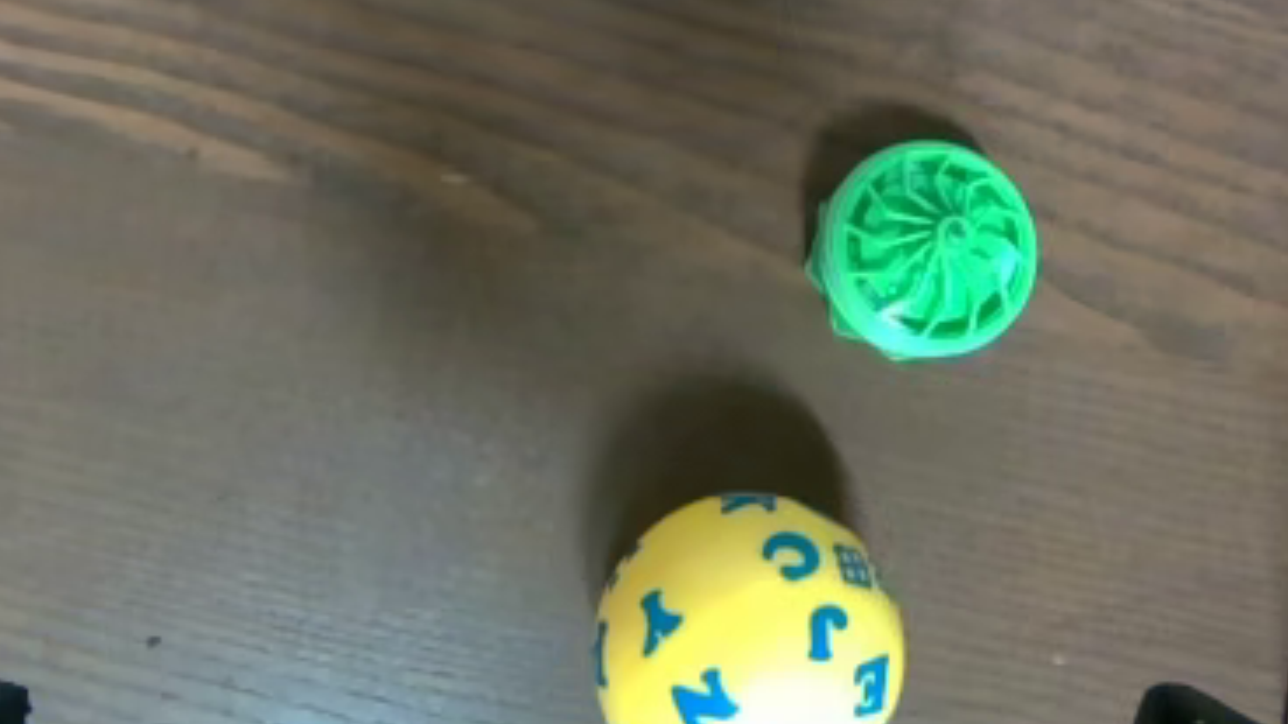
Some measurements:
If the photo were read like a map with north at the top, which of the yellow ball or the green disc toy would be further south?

The yellow ball.

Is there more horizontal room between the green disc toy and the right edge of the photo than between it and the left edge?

No.

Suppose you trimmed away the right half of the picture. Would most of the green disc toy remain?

No.

